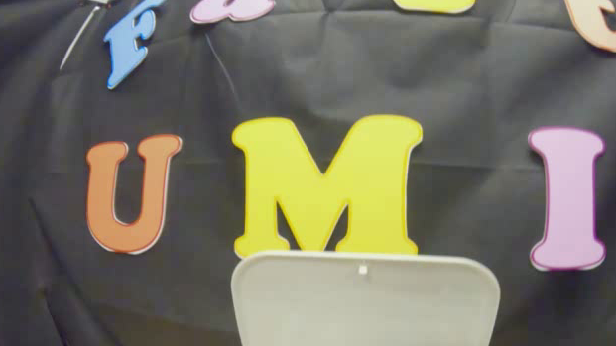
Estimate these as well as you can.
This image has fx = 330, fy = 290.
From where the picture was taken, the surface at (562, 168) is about 0.442 m away.
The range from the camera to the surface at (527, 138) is 0.479 m.
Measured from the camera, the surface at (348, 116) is 0.564 m away.
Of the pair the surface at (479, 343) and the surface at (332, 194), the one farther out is the surface at (332, 194).
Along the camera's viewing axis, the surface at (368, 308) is 0.185 m out.
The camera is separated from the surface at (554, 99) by 0.469 m.
